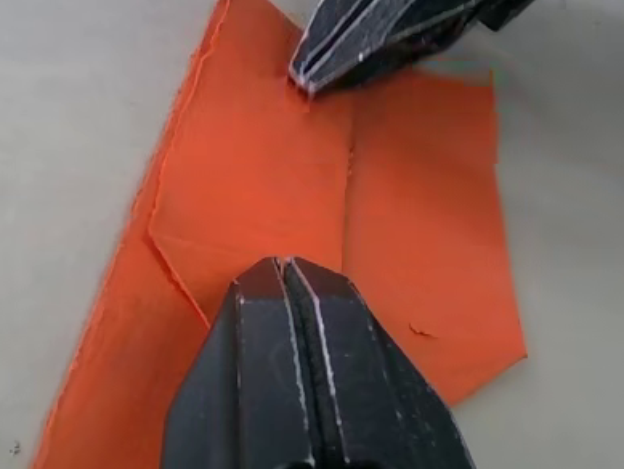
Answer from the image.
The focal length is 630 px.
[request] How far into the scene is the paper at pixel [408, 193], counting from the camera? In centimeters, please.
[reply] 13.3 cm.
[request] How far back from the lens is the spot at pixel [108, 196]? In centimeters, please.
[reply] 10.6 cm.
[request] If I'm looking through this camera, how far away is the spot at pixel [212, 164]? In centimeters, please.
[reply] 11.4 cm.
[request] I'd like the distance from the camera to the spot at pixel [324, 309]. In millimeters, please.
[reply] 73 mm.
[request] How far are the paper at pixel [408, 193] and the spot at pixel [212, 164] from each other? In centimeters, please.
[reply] 4.2 cm.
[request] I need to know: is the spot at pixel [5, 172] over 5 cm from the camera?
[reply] Yep.
